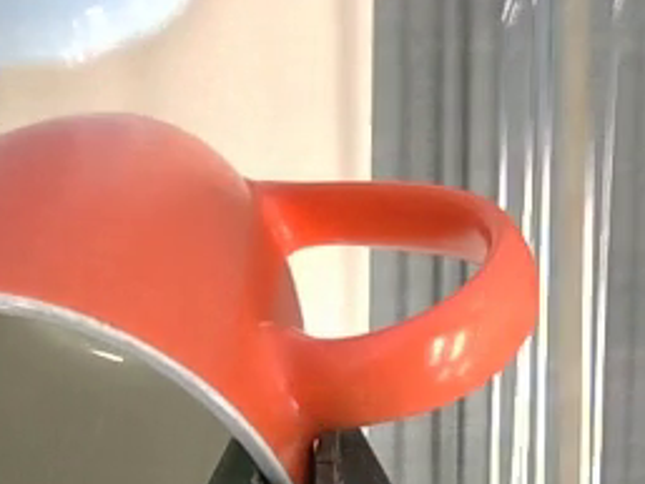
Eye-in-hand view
Measure the surface at (325, 226) to the surface at (498, 470), straight line.
A) 425 mm
B) 230 mm
-> B
How far does the surface at (41, 154) sit from the surface at (550, 36)?
A) 432 mm
B) 263 mm
C) 161 mm
-> B
Measure how far the surface at (528, 66) and the surface at (284, 460) are from each other.
A) 276 mm
B) 145 mm
-> A
distance camera the surface at (325, 226)
A) 48 mm
B) 314 mm
C) 168 mm
D) 90 mm
-> C
What's the depth of the surface at (41, 154) in this frame?
A) 538 mm
B) 1056 mm
C) 274 mm
D) 140 mm
-> D
Does the surface at (71, 206) or the surface at (498, 470) sit farther from the camera?
A) the surface at (498, 470)
B) the surface at (71, 206)
-> A
From the camera, how far is the surface at (528, 66)?
A) 363 mm
B) 186 mm
C) 49 mm
D) 95 mm
-> A
